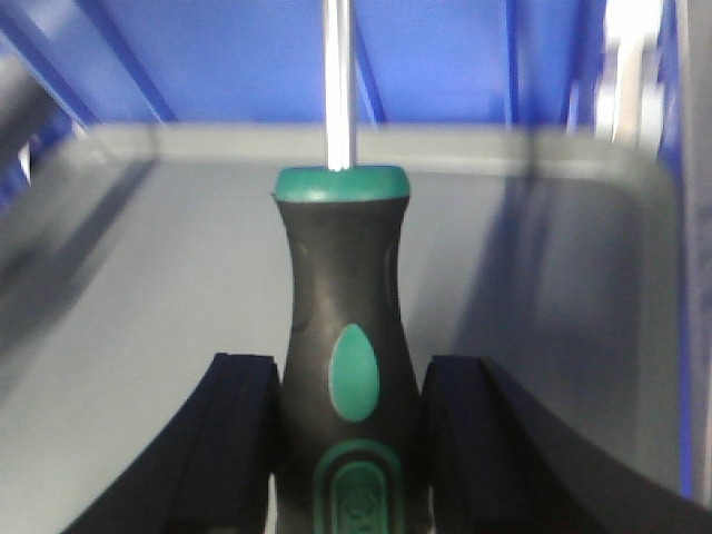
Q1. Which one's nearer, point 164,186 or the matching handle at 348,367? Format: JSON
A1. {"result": "matching handle at 348,367"}

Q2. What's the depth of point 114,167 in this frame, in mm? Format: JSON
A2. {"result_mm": 329}

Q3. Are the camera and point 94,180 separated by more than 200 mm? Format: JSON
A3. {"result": true}

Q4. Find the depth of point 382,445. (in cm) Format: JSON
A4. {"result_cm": 9.8}

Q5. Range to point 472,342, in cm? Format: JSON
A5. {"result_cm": 20.6}

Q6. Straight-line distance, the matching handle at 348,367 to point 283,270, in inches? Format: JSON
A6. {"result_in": 6.1}

